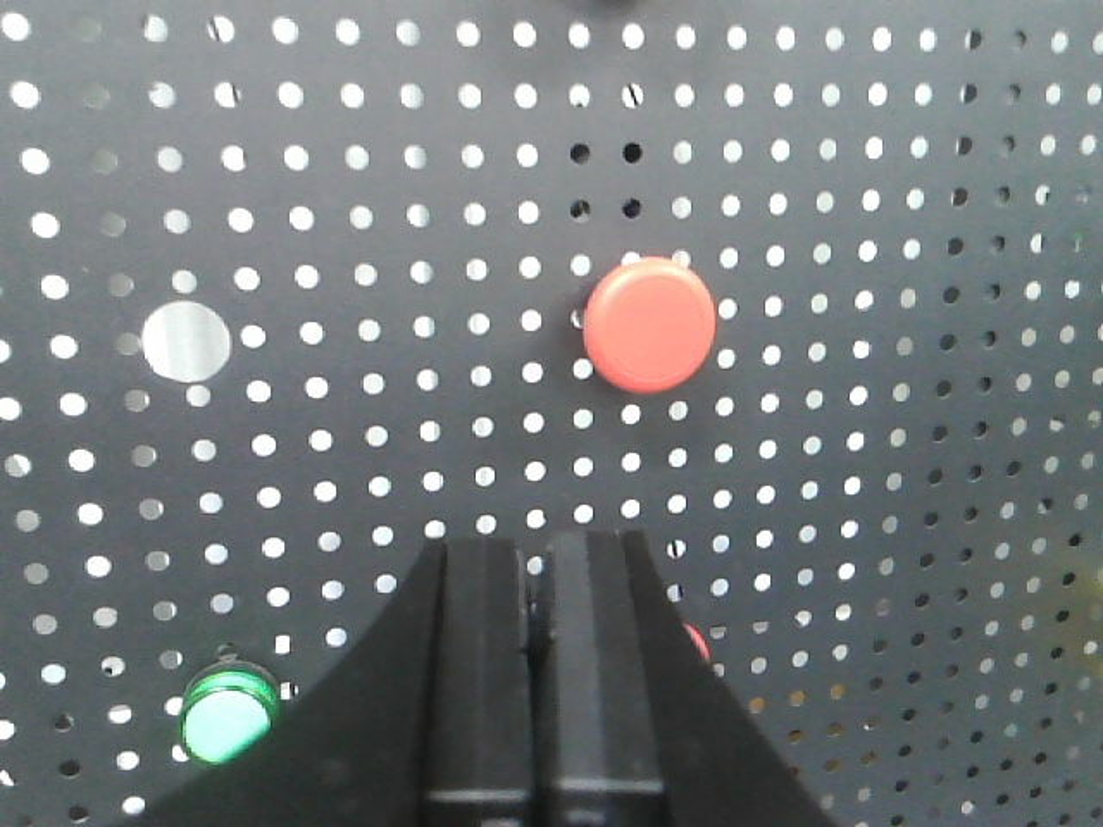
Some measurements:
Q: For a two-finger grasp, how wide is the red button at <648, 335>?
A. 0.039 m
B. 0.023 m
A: A. 0.039 m
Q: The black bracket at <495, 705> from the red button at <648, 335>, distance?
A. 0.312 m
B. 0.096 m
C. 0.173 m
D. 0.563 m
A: C. 0.173 m
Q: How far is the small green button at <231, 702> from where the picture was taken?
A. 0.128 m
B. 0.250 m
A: B. 0.250 m
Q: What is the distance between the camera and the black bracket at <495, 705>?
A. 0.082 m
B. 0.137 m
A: A. 0.082 m
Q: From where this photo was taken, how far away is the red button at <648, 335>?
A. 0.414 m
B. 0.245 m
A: B. 0.245 m
